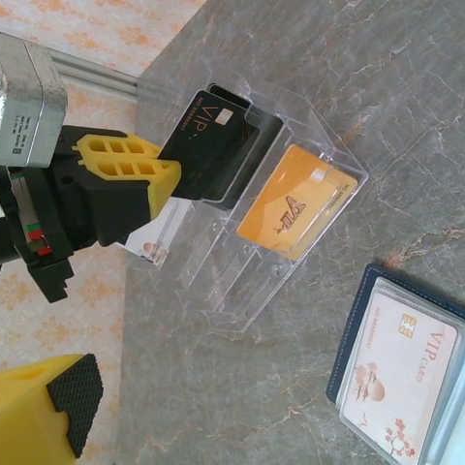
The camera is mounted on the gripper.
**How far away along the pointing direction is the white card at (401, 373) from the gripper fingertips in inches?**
3.5 inches.

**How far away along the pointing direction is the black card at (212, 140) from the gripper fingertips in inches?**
7.3 inches.

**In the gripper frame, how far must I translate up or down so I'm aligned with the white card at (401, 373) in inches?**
Target offset 3.7 inches down.

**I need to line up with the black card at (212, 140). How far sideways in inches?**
Should be 1.9 inches left.

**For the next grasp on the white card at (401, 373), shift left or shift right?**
Looks like right.

